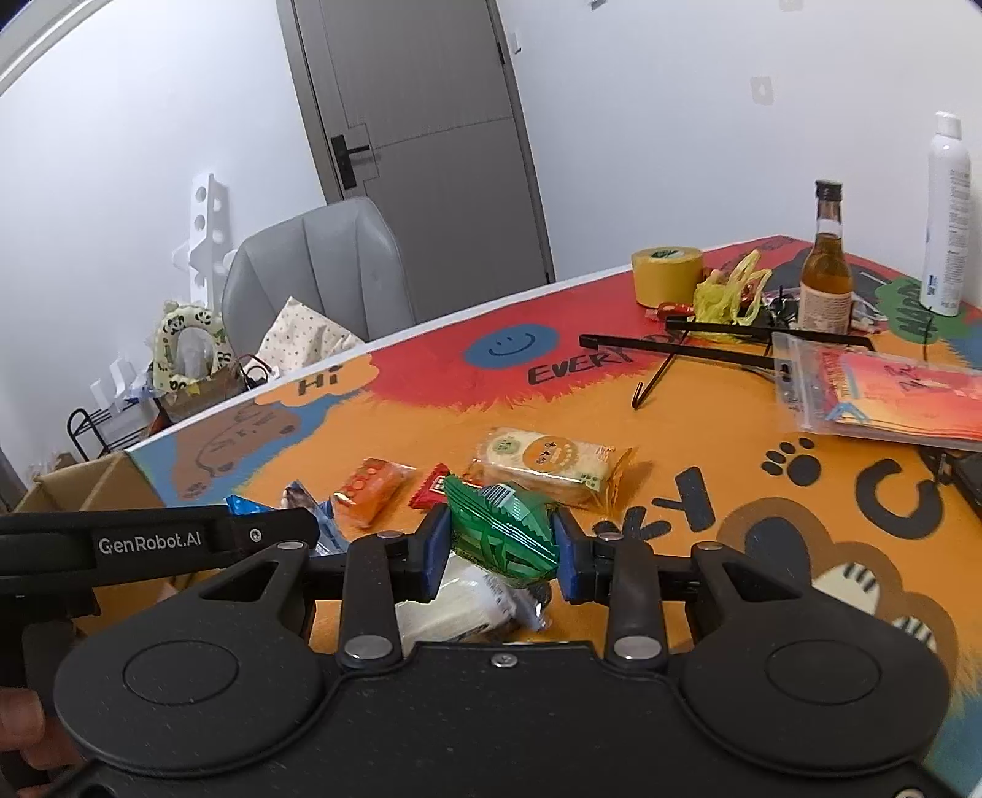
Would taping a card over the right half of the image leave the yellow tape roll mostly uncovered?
no
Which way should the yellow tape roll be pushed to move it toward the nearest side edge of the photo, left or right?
right
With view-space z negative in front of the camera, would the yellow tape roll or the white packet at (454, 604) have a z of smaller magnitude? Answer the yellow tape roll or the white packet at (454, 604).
the white packet
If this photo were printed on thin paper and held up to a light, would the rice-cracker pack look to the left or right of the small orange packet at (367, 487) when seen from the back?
left
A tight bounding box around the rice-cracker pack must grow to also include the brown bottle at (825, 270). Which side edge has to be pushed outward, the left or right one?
right
